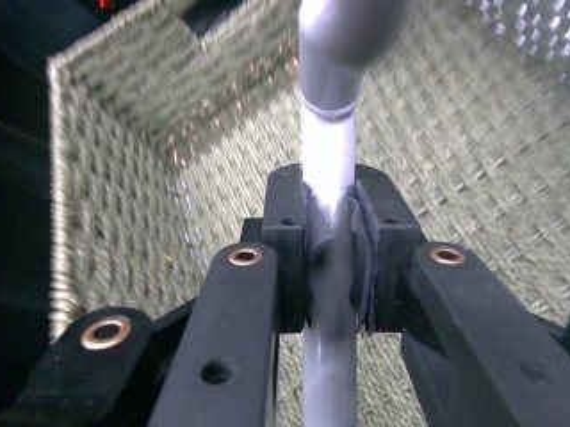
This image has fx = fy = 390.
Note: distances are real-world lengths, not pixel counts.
how far apart the spot at <139, 333> and the spot at <113, 132> ~258 mm
Guess how far the spot at <139, 333> is from the lens. It's 63 mm away.
If you measured from the camera, would the spot at <82, 63> or the spot at <544, 298> be closer? That's the spot at <544, 298>.
From this vantage point, how far off is the spot at <113, 132>? The depth is 286 mm.
How much distance lies between the spot at <82, 63> and the spot at <544, 298>, point to point? roughly 317 mm
Camera-to-spot at <73, 226> range? Roughly 194 mm from the viewpoint.
Between the spot at <73, 226> and the spot at <412, 294>, how far is it? Around 174 mm, point to point.
Depth estimate for the spot at <412, 294>, please. 80 mm from the camera.
